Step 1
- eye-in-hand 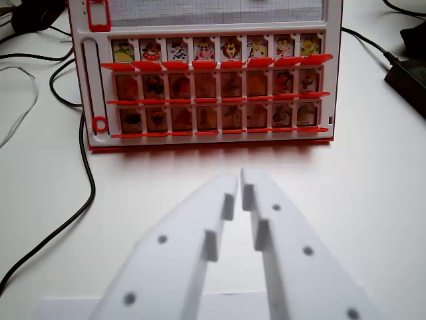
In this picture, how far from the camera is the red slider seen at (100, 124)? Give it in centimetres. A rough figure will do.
28
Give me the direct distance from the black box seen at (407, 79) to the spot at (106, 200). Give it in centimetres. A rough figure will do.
43
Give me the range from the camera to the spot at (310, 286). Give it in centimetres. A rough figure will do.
5
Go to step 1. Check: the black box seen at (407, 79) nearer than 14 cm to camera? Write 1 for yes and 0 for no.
0
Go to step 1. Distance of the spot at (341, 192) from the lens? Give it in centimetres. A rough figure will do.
26
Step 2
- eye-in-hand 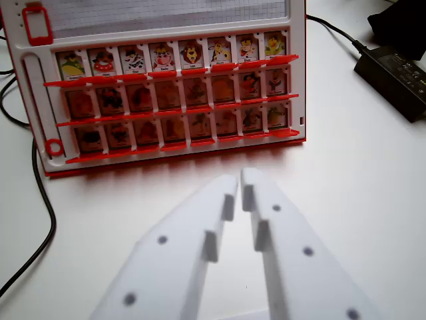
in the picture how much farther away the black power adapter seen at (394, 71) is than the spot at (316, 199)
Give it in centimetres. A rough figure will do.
6
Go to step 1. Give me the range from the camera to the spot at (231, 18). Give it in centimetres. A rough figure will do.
27
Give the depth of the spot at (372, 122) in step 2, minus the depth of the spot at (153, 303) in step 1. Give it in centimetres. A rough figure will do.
26
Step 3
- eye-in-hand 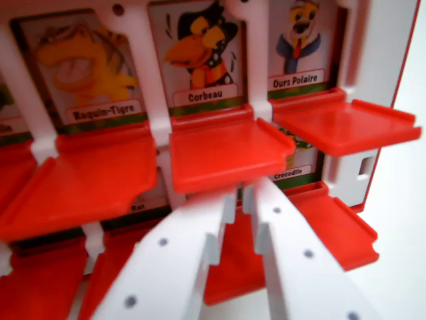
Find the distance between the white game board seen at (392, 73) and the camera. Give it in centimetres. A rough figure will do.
7
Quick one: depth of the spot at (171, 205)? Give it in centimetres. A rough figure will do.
8
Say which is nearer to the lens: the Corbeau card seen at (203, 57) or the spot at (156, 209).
Corbeau card seen at (203, 57)
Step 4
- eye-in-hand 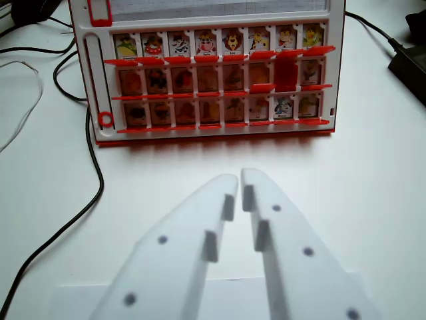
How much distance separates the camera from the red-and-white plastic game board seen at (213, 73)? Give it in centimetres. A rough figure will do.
28
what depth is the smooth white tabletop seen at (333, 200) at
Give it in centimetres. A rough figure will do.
26
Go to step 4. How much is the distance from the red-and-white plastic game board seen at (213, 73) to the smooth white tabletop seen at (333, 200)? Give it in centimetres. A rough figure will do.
20
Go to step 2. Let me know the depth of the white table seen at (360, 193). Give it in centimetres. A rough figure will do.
26
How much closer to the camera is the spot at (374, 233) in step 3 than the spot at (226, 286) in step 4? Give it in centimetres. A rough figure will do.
14
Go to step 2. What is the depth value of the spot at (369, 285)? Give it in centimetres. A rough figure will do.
21
